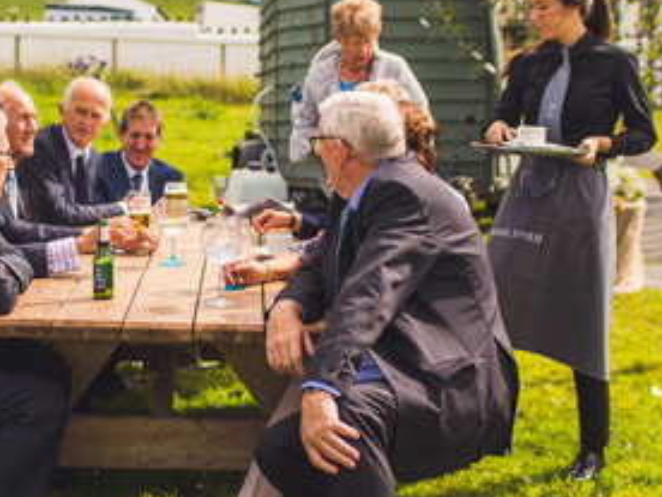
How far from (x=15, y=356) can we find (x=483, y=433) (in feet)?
5.37

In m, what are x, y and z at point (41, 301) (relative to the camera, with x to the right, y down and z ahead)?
(-1.01, 0.19, 3.41)

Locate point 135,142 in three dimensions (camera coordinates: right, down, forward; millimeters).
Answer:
(-1048, -565, 5241)

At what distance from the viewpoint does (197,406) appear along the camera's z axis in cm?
489

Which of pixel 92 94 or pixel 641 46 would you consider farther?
pixel 641 46

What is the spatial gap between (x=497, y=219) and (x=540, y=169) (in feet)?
0.94

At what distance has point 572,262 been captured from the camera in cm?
401

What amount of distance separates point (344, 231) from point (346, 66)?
220cm

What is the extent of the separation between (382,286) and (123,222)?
1861 mm

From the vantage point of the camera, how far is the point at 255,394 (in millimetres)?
3552

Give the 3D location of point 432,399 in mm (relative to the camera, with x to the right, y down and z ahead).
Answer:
(288, 434, 2906)

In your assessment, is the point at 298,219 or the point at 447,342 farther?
the point at 298,219

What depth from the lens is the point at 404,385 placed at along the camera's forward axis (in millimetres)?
2890

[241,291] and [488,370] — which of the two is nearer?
[488,370]

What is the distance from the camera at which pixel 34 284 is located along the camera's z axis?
369 cm

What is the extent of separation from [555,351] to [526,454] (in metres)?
0.64

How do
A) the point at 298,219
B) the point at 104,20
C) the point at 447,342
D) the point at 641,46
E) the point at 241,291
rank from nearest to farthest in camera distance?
the point at 447,342 → the point at 241,291 → the point at 298,219 → the point at 641,46 → the point at 104,20

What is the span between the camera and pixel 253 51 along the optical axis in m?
29.1

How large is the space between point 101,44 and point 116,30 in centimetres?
452

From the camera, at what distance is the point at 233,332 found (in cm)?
321

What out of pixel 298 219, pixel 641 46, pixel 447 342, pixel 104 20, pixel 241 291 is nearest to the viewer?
pixel 447 342

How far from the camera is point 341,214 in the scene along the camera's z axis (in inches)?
127

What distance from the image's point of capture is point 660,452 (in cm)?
444
